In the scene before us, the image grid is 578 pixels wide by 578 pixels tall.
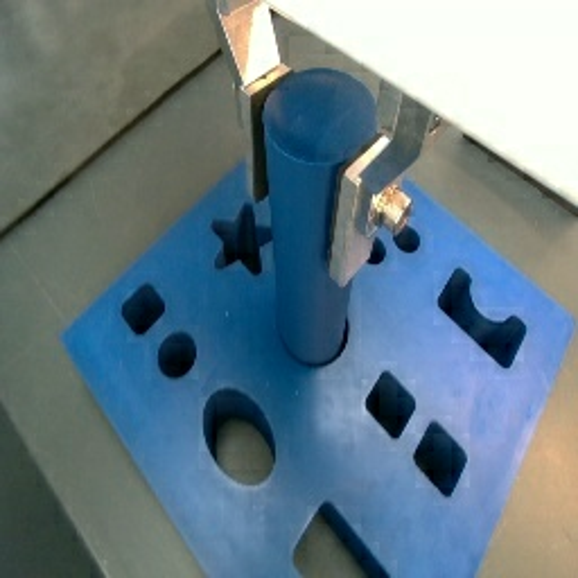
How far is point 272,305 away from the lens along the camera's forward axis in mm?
223

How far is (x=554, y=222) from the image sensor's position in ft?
1.040

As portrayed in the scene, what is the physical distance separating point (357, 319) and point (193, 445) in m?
0.111

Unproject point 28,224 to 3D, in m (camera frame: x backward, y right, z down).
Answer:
(-0.307, -0.222, -0.044)

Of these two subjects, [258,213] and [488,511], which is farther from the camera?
[258,213]

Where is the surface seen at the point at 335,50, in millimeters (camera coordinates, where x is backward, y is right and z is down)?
(-411, 62, -211)

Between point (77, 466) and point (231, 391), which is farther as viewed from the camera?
point (77, 466)

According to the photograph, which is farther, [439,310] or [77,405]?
[77,405]

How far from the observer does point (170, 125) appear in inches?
14.04

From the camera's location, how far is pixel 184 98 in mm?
373

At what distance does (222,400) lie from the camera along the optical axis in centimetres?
21.5

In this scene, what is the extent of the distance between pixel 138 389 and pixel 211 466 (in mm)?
54

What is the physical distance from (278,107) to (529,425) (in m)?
0.189

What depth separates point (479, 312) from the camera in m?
0.224

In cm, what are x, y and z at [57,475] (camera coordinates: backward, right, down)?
(-22.8, -14.7, 9.0)

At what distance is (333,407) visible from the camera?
199mm

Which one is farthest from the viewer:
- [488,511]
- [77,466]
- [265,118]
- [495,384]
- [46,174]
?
[46,174]

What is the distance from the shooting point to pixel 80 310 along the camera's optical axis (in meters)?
0.275

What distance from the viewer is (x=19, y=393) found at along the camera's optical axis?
0.816 feet

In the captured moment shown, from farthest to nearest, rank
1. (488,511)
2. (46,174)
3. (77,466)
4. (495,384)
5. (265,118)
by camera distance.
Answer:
(46,174)
(77,466)
(495,384)
(488,511)
(265,118)

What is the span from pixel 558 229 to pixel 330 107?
29.4cm

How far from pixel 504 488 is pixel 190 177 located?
0.295 metres

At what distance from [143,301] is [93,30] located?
8.80 inches
